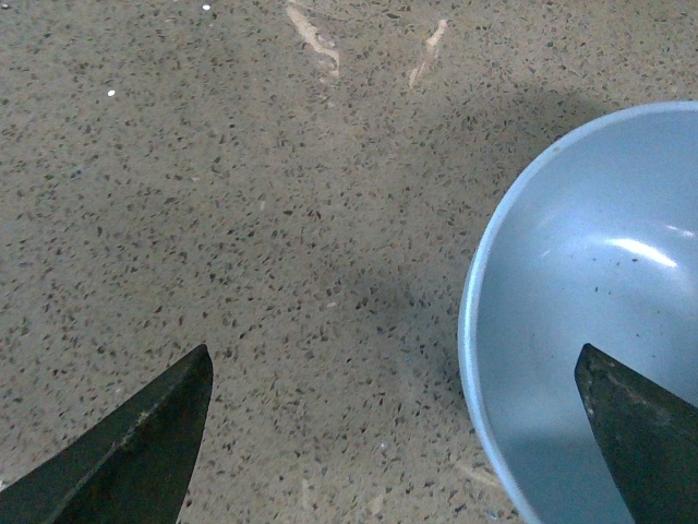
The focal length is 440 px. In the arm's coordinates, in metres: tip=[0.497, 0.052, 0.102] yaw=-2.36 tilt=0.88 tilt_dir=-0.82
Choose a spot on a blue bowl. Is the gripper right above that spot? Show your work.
Blue bowl: pixel (585, 259)
Spot straight below the gripper: (364, 384)
Gap right in the image ≈ 0.084 m
Gap up in the image ≈ 0.048 m
Image right, in the arm's axes = (cos(yaw), sin(yaw)) = (cos(-2.36), sin(-2.36)) = (-0.710, -0.704)
Image up, in the arm's axes = (-sin(yaw), cos(yaw)) = (0.704, -0.710)
Move = gap right × image right + gap up × image up = 0.084 × (-0.710, -0.704) + 0.048 × (0.704, -0.710) = (-0.026, -0.093) m
Target = tip + move = (0.497, 0.052) + (-0.026, -0.093) = (0.471, -0.041) m
Distance to move = √((-0.026)² + (-0.093)²) = 0.097 m
Lined up (within 0.02 m)? 0.097 ≥ 0.02, so no
